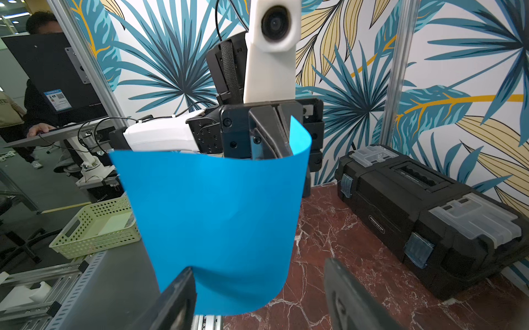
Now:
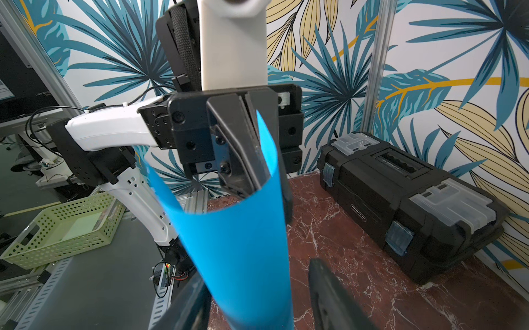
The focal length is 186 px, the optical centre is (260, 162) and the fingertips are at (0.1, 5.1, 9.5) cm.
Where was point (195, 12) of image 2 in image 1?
[239, 45]
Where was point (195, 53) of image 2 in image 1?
[237, 75]
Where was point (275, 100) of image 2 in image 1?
[301, 111]
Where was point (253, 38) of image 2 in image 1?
[285, 65]
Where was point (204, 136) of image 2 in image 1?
[244, 137]
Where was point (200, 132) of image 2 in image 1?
[242, 134]
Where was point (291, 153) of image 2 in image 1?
[313, 154]
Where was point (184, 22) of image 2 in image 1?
[231, 53]
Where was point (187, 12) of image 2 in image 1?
[232, 45]
